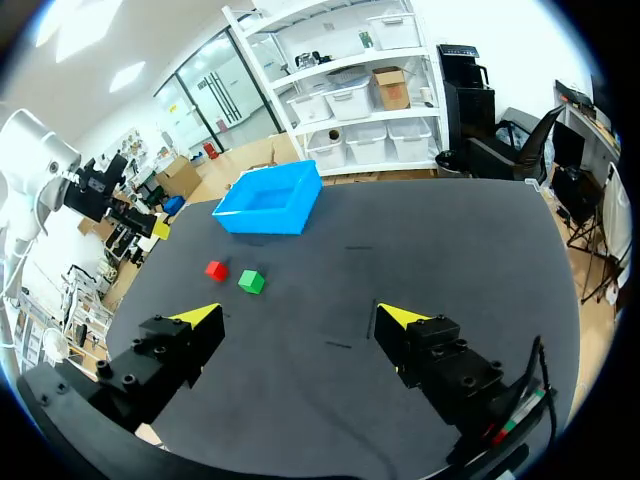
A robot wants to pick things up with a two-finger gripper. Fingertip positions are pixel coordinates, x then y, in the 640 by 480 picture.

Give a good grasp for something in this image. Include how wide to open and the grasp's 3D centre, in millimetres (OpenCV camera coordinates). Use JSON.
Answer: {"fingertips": [[209, 287], [227, 259]], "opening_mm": 75, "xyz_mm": [-191, 85, 421]}

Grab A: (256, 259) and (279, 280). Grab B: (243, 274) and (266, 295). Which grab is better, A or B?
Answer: B

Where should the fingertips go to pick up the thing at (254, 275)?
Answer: [[245, 300], [261, 268]]

